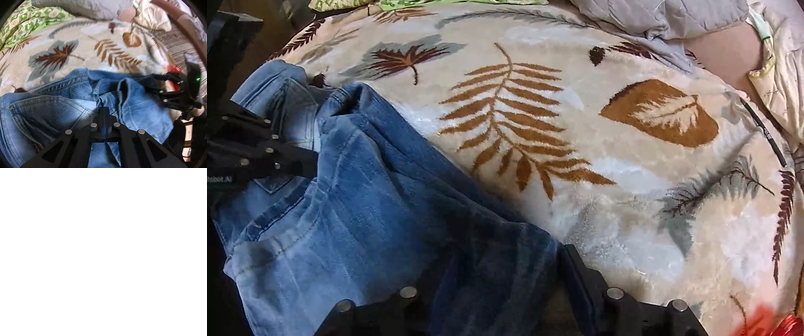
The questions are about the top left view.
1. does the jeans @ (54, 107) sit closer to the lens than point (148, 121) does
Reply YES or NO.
YES.
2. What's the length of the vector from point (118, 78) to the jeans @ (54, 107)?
13.6 centimetres.
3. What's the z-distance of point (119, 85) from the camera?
13.9 centimetres.
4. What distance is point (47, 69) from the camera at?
13.9 centimetres.
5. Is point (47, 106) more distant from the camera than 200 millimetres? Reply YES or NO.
NO.
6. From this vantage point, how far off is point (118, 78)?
17.0 centimetres.
